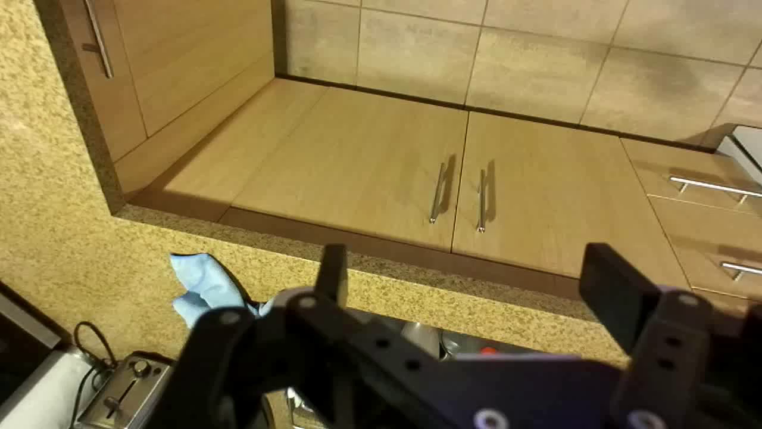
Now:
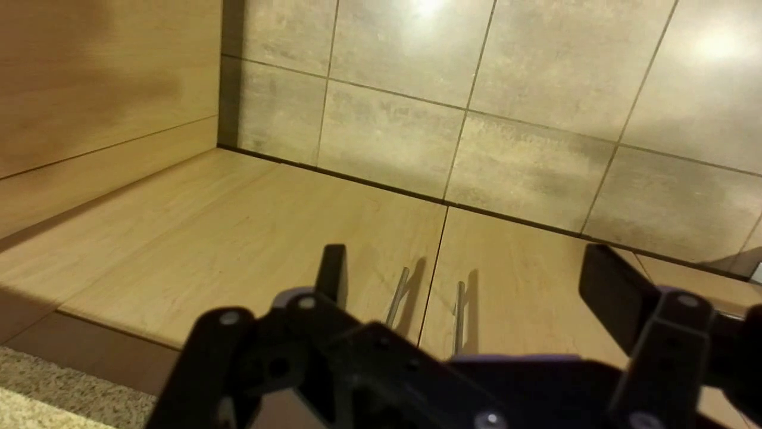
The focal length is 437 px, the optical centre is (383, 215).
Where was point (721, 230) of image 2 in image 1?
[694, 112]
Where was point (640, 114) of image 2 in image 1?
[630, 18]
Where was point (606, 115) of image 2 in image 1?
[601, 22]
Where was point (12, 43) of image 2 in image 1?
[161, 28]
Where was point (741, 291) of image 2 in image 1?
[705, 163]
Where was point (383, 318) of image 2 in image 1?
[431, 198]
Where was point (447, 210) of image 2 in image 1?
[469, 115]
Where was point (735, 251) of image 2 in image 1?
[705, 128]
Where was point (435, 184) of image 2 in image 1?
[457, 92]
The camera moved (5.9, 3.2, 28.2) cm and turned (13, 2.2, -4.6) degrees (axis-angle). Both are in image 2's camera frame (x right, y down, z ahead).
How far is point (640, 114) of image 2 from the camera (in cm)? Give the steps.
Same point in image 1: (630, 18)
Lens distortion: small
Corrected for the turn = (630, 18) rotated by (-13, -2.2, 4.6) degrees = (603, 148)
Parallax in x = 603 - 640 = -37 px
Pixels from centre = 603 - 383 = 220 px
Depth = (focal length × move right - pixels from centre × move ahead) / parallax = (437 × 5.9 - 220 × 28.2) / (-37) = (2578.3 - 6204) / (-37) = -3625.7 / (-37) = 98.0 cm
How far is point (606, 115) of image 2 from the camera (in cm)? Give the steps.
Same point in image 1: (601, 22)
Lens distortion: small
Corrected for the turn = (601, 22) rotated by (-13, -2.2, 4.6) degrees = (577, 149)
Parallax in y = 149 - 115 = 34 px
Pixels from centre = 149 - 215 = -66 px
Depth = (focal length × move down - pixels from centre × move ahead) / parallax = (437 × 3.2 - (-66) × 28.2) / 34 = (1398.4 - (-1861.2)) / 34 = 3259.6 / 34 = 95.9 cm
